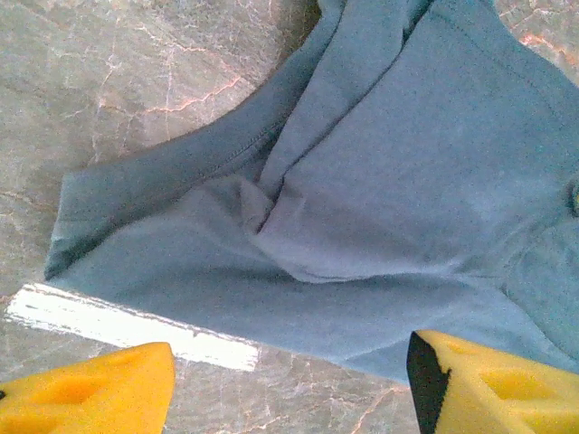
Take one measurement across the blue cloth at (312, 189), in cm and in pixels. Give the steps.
True size ≈ 17.2 cm
Edge pixels: (312, 32), (312, 354)
Size in the image = 354 − 32 = 322 px
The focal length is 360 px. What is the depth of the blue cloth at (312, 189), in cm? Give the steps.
Distance from the camera = focal length × true size / size in the image = 360 × 17.2 / 322 = 19.2 cm
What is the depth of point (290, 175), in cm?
17.6
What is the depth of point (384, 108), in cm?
18.8
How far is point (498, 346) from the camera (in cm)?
28.5
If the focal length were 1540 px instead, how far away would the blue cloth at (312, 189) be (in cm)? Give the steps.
Distance from the camera = focal length × true size / size in the image = 1540 × 17.2 / 322 = 82.3 cm
